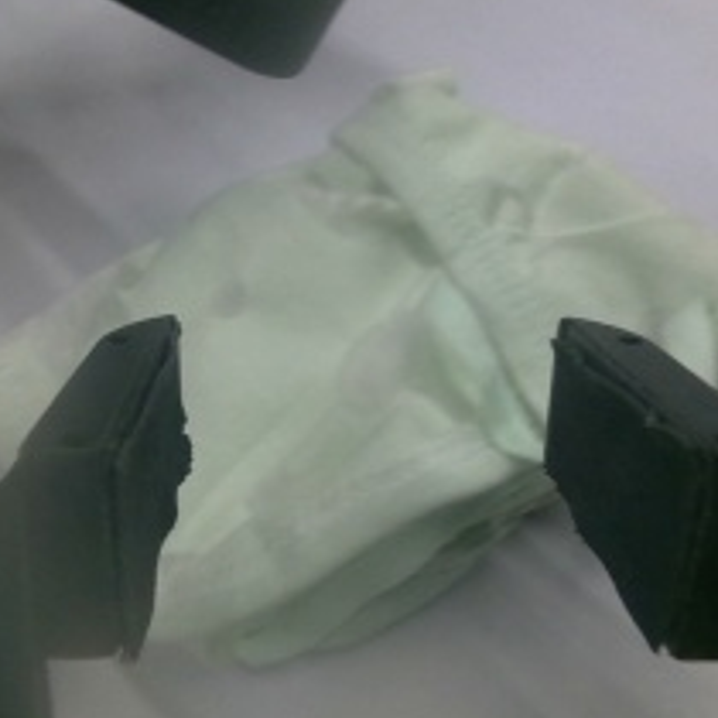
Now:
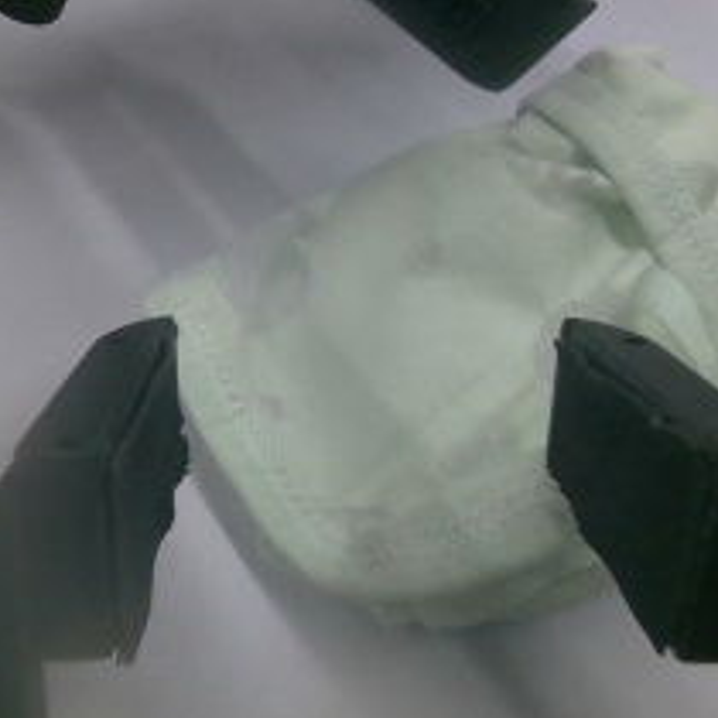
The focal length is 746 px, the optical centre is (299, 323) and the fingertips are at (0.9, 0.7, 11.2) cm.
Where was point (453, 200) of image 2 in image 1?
[254, 238]
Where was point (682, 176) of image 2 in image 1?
[466, 193]
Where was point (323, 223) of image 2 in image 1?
[145, 272]
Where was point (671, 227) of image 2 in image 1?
[460, 242]
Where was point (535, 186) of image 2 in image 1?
[328, 217]
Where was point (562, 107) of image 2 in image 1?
[358, 137]
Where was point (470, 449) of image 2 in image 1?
[276, 482]
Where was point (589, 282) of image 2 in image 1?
[391, 303]
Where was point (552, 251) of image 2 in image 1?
[350, 278]
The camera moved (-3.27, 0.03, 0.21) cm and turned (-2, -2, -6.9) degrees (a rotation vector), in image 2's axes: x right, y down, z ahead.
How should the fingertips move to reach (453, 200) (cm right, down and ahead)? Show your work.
In image 1: (254, 238)
Lens distortion: small
With the camera's turn undone = (254, 238) rotated by (2, 2, 6.9) degrees = (292, 208)
Parallax in x = 292 − 453 = -161 px
Pixels from centre = 292 − 299 = -7 px
Depth = (focal length × move right − pixels from centre × move ahead) / parallax = (746 × (-3.27) − (-7) × 0.21) / (-161) = (-2439.42 − (-1.47)) / (-161) = -2437.95 / (-161) = 15.1 cm
Right of the camera = (x − centre x) × depth / focal length = (453 − 299) × 15.1 / 746 = 3.1 cm
Down from the camera = (y − centre y) × depth / focal length = (200 − 323) × 15.1 / 746 = -2.5 cm
Offset = (right, down, depth) − fingertips = (3.1, -2.5, 15.1) − (0.9, 0.7, 11.2) = (2.2, -3.2, 3.9) cm
Between the fingers? no
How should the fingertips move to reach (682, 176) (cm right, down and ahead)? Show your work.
In image 1: (466, 193)
Lens distortion: small
With the camera's turn undone = (466, 193) rotated by (2, 2, 6.9) degrees = (511, 188)
Parallax in x = 511 − 682 = -171 px
Pixels from centre = 511 − 299 = 212 px
Depth = (focal length × move right − pixels from centre × move ahead) / parallax = (746 × (-3.27) − 212 × 0.21) / (-171) = (-2439.42 − 44.52) / (-171) = -2483.94 / (-171) = 14.5 cm
Right of the camera = (x − centre x) × depth / focal length = (682 − 299) × 14.5 / 746 = 7.4 cm
Down from the camera = (y − centre y) × depth / focal length = (176 − 323) × 14.5 / 746 = -2.9 cm
Offset = (right, down, depth) − fingertips = (7.4, -2.9, 14.5) − (0.9, 0.7, 11.2) = (6.5, -3.6, 3.3) cm
Between the fingers? no
